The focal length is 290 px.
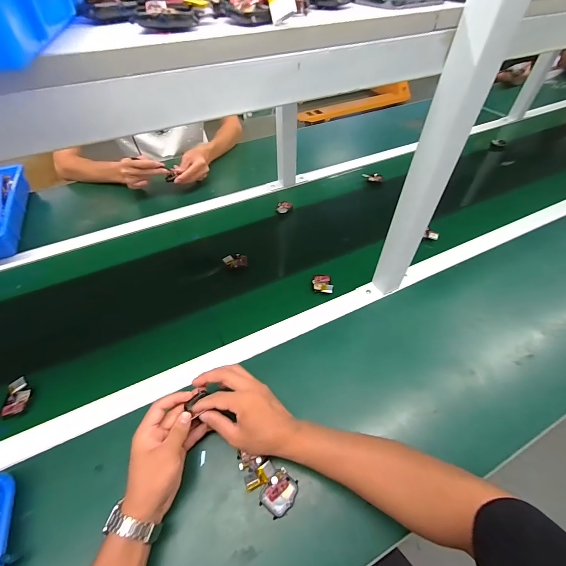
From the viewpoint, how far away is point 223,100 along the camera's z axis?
0.830 feet

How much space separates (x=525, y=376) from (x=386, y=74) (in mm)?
489

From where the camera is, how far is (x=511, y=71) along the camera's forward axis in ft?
3.780

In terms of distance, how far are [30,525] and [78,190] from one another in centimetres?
80.6

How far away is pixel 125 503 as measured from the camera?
322mm

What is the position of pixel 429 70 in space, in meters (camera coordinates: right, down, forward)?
(0.162, -0.236, 0.323)

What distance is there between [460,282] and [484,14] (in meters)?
0.451

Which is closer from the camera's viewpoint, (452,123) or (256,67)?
(256,67)

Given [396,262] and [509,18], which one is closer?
[509,18]

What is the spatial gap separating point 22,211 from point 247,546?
0.868 metres

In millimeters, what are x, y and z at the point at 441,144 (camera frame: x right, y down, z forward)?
(192, -168, 353)

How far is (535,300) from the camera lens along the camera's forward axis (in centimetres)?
53.8

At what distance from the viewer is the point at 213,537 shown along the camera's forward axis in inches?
13.52

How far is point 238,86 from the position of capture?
0.251m

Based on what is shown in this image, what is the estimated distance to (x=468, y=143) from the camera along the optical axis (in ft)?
4.069

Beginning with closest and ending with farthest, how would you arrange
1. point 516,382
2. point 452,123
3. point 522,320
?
point 452,123, point 516,382, point 522,320

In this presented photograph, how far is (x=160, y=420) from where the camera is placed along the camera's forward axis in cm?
37.8

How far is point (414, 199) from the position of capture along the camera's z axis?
424mm

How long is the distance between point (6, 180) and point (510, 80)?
175.6 cm

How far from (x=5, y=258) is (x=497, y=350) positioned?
1004 mm

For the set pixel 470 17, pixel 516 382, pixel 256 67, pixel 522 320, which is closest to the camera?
pixel 256 67

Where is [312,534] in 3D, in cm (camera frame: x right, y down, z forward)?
(3.5, 29.7, 34.4)
